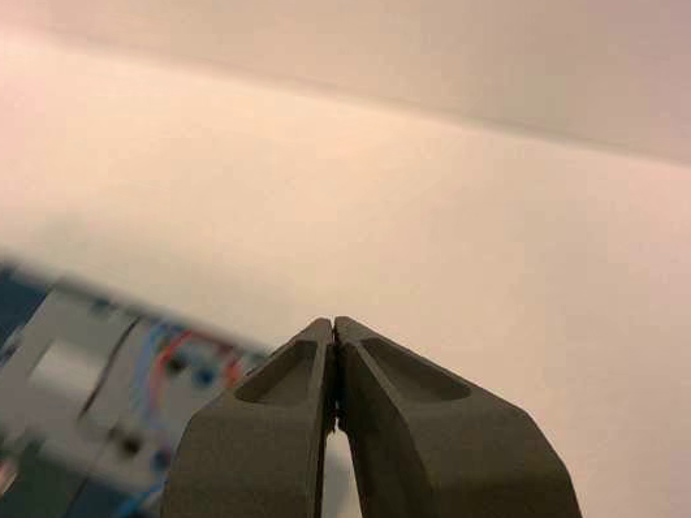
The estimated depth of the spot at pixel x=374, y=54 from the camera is 57 cm.
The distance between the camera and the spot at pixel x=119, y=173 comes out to 56 cm.
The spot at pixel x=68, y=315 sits 37 cm from the camera.
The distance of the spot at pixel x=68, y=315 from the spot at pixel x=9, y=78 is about 44 cm.
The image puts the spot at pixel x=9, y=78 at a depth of 64 cm.
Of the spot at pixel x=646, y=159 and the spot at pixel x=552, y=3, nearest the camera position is the spot at pixel x=552, y=3.
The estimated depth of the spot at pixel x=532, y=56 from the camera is 53 cm.
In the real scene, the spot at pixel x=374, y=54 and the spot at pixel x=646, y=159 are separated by 29 cm, point to point.
